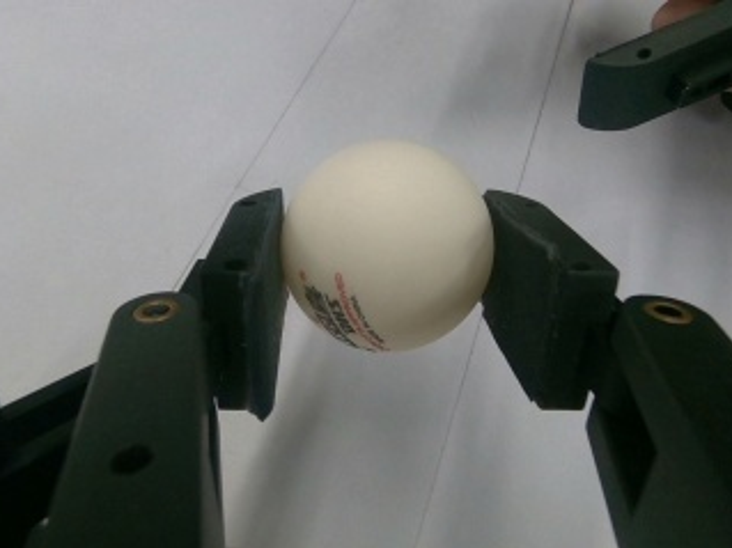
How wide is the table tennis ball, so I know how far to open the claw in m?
0.035 m
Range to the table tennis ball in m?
0.072 m
